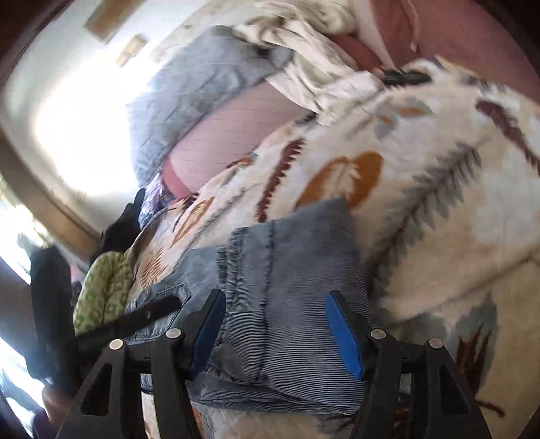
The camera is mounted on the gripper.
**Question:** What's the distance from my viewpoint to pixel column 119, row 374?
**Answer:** 45 mm

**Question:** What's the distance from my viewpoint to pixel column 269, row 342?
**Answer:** 146 mm

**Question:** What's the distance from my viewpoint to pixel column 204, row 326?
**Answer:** 83 mm

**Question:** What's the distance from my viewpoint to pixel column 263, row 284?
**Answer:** 188 mm

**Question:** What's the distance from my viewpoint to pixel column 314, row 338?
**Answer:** 124 mm

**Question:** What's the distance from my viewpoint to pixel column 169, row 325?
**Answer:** 245 mm

